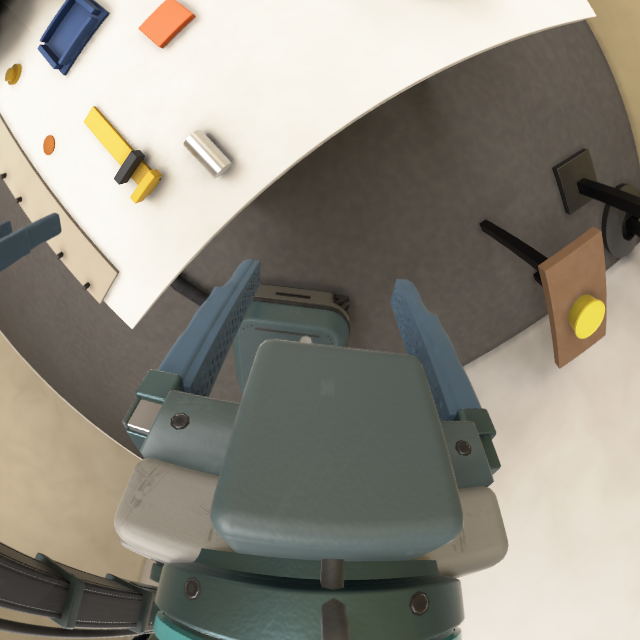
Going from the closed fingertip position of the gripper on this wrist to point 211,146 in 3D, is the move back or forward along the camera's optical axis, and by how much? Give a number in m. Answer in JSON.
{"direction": "forward", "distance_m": 0.098}

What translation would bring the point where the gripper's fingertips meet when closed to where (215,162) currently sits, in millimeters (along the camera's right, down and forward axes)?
(-123, -155, 104)

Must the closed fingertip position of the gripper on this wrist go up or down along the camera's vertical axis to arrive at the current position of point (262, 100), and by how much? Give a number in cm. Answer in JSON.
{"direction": "up", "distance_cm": 22.9}

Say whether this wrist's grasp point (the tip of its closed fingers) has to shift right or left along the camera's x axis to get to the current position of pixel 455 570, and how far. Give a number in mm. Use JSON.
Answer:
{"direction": "right", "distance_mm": 21}

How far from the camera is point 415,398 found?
1.66 inches

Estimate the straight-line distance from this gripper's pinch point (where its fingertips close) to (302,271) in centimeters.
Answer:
103.7

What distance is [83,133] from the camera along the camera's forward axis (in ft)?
0.81

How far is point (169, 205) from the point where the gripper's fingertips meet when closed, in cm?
29.1

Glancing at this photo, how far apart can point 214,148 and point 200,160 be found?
21mm

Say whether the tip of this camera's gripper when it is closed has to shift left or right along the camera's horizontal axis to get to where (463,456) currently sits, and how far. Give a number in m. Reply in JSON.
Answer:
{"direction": "right", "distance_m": 0.030}

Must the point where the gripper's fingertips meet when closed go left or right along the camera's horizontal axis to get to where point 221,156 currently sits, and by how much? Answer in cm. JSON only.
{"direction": "left", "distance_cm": 11.7}

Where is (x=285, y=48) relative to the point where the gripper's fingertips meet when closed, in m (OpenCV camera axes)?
(-0.044, -0.284, 0.046)

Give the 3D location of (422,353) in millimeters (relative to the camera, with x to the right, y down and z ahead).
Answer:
(43, 14, 112)

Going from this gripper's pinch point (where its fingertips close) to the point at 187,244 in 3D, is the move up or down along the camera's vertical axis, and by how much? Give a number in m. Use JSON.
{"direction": "up", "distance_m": 0.082}

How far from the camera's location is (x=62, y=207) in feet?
1.00

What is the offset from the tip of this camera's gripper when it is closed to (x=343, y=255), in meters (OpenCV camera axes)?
(0.092, -0.242, 0.970)

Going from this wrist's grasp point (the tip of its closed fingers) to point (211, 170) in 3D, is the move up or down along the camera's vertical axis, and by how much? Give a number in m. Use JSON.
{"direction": "up", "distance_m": 0.148}

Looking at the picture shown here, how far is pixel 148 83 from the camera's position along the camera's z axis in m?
0.22

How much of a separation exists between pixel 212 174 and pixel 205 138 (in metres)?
0.05

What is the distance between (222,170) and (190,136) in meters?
0.06
